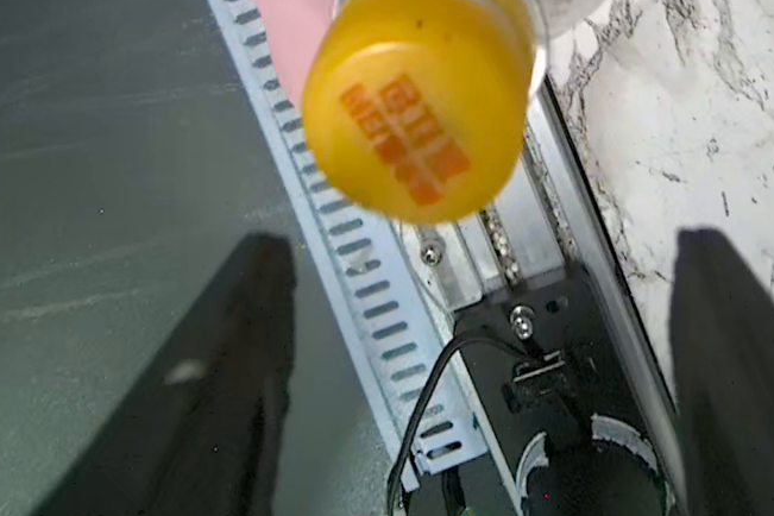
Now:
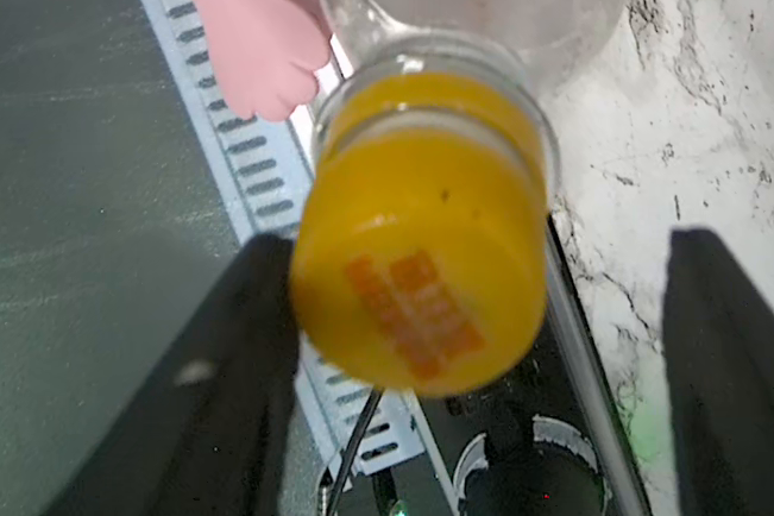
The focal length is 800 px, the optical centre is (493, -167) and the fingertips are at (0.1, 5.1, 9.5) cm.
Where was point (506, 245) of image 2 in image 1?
[480, 69]
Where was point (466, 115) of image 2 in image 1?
out of view
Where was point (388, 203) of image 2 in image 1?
[374, 34]
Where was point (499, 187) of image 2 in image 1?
[475, 23]
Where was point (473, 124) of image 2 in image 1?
out of view
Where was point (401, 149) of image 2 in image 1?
out of view
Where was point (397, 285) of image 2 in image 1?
[387, 109]
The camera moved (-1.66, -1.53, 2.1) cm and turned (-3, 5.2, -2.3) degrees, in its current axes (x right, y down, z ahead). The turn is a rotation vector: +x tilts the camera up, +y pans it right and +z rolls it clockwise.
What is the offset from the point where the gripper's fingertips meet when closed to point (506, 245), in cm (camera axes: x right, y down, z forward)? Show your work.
Match in image 1: (480, 69)
Lens distortion: small
With the camera's turn undone = (480, 69) rotated by (3, -5.2, 2.3) degrees = (399, 23)
Disparity in y = 23 − 245 = -222 px
Pixels from centre = 23 − (-167) = 190 px
Depth = (focal length × move down − pixels from centre × move ahead) / disparity = (800 × (-1.53) − 190 × 2.1) / (-222) = (-1224 − 399) / (-222) = -1623 / (-222) = 7.3 cm
Right of the camera ≈ 0.1 cm
Down from the camera ≈ 3.5 cm
Offset = (right, down, depth) − fingertips = (0.1, 3.5, 7.3) − (0.1, 5.1, 9.5) = (0.0, -1.6, -2.2) cm
Between the fingers? no
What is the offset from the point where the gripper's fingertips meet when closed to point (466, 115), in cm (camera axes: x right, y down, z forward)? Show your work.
Match in image 1: out of view, so can't triangulate
Estimated depth ≈ 8.7 cm
Right of the camera ≈ -0.3 cm
Down from the camera ≈ 2.9 cm
Offset = (right, down, depth) − fingertips = (-0.3, 2.9, 8.7) − (0.1, 5.1, 9.5) = (-0.4, -2.2, -0.8) cm
Between the fingers? no
